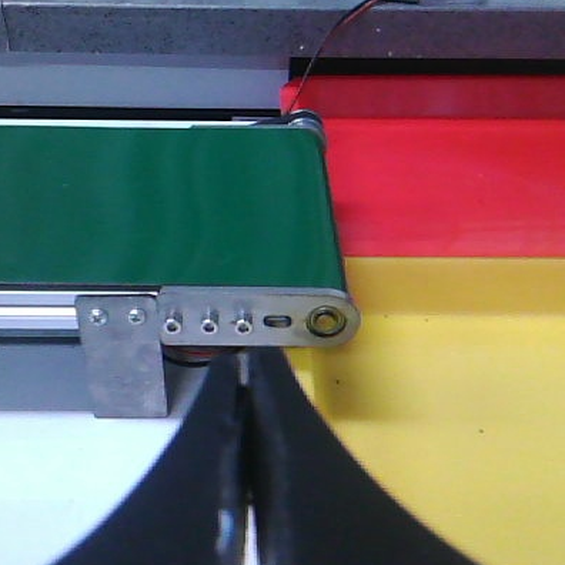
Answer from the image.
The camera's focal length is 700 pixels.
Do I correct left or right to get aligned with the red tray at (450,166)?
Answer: Right
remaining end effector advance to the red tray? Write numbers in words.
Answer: Forty centimetres
